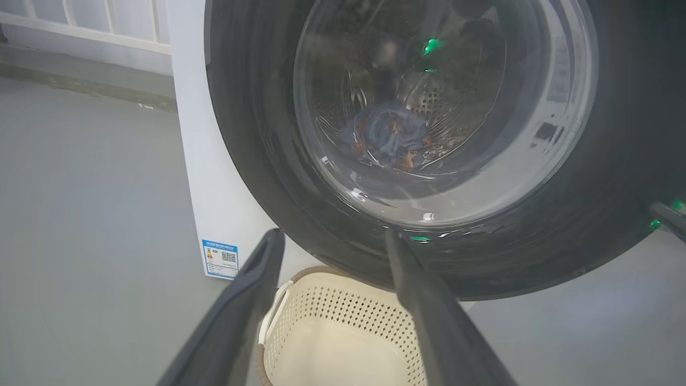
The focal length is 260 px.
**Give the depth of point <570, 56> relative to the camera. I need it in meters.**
Approximately 0.296 metres

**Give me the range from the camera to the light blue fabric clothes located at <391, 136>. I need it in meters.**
Approximately 0.440 metres

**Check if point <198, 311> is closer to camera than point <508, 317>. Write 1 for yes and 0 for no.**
1

